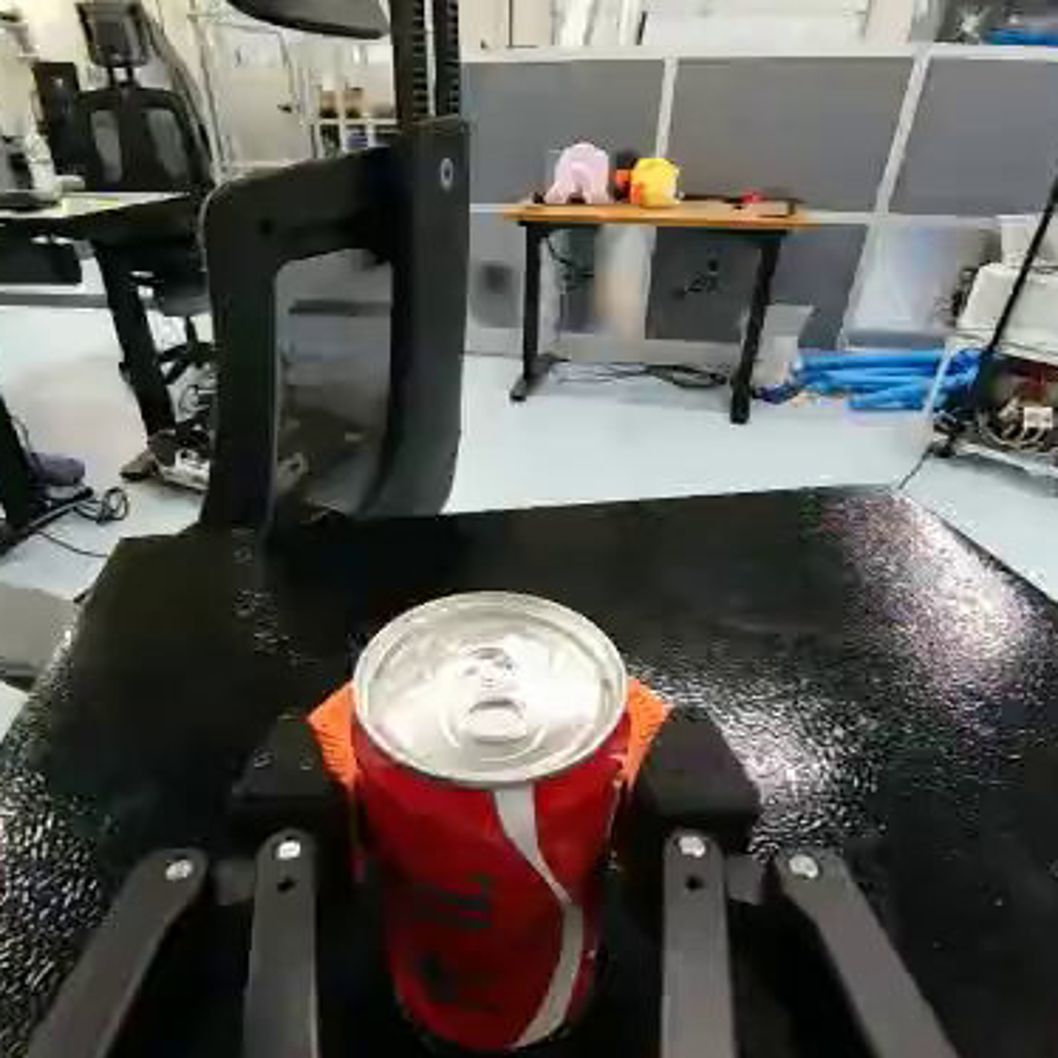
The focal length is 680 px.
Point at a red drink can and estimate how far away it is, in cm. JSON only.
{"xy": [487, 895], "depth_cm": 13.6}
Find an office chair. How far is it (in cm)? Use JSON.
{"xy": [374, 292], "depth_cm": 53.9}
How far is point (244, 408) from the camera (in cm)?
47.2
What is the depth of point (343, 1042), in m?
0.181
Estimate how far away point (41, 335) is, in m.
3.554
